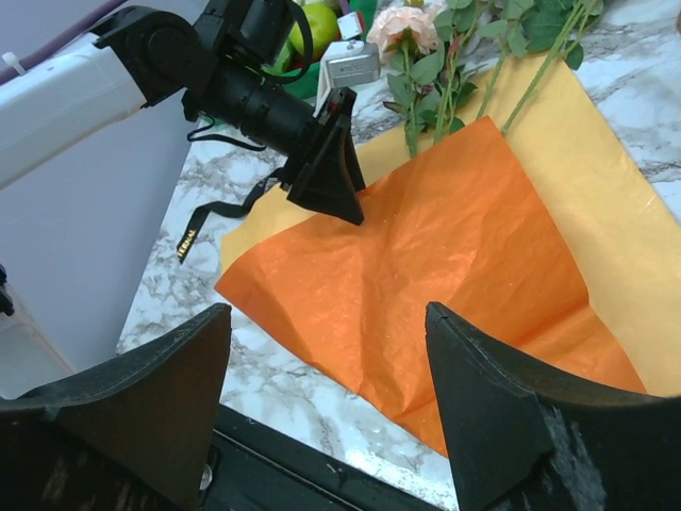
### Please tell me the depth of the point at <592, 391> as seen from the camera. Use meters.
0.070 m

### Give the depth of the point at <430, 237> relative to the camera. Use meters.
0.422 m

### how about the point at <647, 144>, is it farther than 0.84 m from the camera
No

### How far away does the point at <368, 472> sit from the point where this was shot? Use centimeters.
40.7 cm

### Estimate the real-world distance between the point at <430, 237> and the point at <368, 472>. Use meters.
0.239 m

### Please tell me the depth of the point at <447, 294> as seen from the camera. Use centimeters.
39.4 cm

